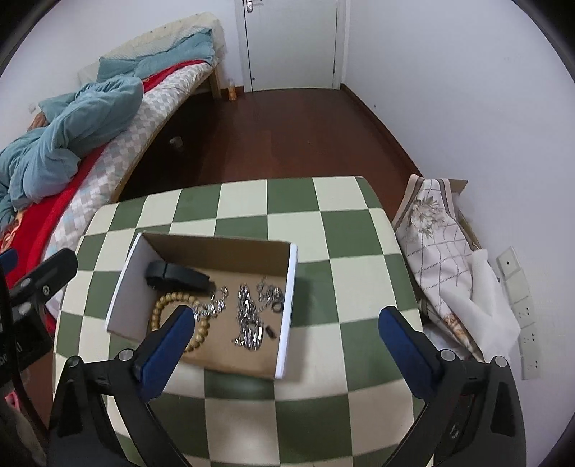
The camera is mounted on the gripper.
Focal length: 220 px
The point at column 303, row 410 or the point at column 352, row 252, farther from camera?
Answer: the point at column 352, row 252
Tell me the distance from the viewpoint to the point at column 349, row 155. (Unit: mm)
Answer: 1132 millimetres
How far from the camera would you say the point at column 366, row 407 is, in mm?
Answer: 176 millimetres
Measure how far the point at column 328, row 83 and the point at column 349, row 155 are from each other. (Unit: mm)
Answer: 1235 millimetres
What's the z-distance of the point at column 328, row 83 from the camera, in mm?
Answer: 1730 millimetres
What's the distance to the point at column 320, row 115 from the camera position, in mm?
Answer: 1414 millimetres
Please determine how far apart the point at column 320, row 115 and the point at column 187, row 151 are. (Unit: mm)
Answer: 961 millimetres
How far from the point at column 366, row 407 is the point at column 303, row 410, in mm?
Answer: 68 millimetres
